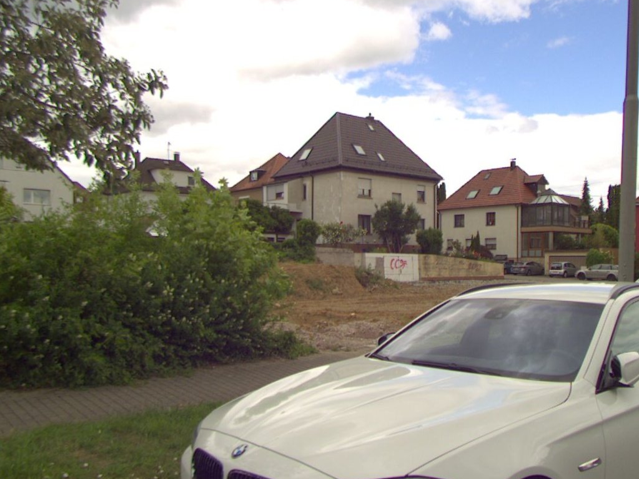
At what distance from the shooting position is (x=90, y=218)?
760 centimetres

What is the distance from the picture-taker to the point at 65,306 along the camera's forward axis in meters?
7.31

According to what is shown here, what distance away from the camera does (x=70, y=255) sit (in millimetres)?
7388

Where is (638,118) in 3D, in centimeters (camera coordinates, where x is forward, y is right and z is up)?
(1150, 596, 218)

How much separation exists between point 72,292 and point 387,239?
133 ft

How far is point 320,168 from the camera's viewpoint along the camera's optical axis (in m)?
49.0

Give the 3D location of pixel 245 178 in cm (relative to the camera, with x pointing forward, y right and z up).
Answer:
(6501, -761, 599)

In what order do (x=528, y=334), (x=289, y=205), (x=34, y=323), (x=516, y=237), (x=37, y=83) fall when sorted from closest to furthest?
1. (x=37, y=83)
2. (x=528, y=334)
3. (x=34, y=323)
4. (x=289, y=205)
5. (x=516, y=237)

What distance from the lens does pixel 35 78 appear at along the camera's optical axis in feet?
12.3

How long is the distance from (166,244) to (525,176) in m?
68.5

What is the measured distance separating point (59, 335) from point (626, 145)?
401 inches

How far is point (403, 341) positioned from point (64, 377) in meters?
4.50

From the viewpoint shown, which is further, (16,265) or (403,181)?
(403,181)

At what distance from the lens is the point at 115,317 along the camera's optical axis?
25.0 ft

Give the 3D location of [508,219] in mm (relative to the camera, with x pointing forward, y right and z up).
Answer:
(69118, 21332, 2141)

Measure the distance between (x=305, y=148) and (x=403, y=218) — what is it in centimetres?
1095

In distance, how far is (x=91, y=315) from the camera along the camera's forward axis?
7.42 metres

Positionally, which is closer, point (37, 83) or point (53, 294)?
point (37, 83)

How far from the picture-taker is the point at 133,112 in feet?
12.9

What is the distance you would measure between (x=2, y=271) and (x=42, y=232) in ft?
1.97

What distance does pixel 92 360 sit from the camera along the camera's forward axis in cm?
701

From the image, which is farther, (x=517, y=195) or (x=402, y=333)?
(x=517, y=195)

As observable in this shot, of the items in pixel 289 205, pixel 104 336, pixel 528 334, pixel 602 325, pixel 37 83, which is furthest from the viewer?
pixel 289 205
